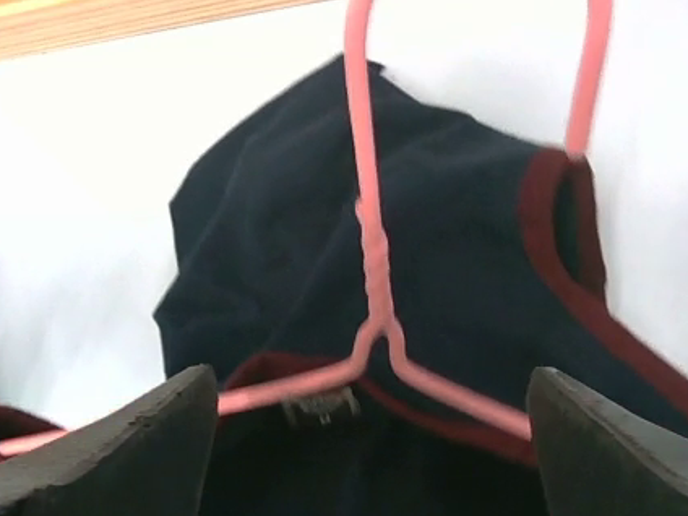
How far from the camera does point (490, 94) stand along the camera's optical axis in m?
0.460

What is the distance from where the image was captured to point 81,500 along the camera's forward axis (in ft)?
0.271

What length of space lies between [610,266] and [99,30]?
0.496 meters

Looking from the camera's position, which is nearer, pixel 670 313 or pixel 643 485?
pixel 643 485

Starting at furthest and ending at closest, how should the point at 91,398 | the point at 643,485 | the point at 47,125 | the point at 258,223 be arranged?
1. the point at 47,125
2. the point at 91,398
3. the point at 258,223
4. the point at 643,485

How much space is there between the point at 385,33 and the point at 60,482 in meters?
0.478

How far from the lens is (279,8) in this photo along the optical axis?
55.3 cm

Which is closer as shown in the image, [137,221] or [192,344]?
[192,344]

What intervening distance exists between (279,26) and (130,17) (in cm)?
14.2

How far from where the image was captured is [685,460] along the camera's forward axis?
0.285 feet

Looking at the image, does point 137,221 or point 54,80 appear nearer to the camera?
point 137,221

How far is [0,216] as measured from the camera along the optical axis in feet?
1.989

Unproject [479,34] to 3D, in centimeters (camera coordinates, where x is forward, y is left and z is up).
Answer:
(47.9, -10.1, 16.4)

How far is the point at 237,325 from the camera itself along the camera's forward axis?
1.387 feet

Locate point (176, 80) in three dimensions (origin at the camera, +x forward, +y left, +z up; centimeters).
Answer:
(57.4, 14.6, 15.4)

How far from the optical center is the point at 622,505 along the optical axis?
0.291 feet

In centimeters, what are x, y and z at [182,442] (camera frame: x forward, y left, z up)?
(12.4, 3.2, -3.6)

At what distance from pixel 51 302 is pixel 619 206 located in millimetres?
458

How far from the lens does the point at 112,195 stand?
0.562 meters

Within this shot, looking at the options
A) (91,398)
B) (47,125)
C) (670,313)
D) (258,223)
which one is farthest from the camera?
(47,125)

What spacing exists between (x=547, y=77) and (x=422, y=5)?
12.0 cm

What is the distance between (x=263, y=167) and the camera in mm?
440

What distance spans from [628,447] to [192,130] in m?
0.507
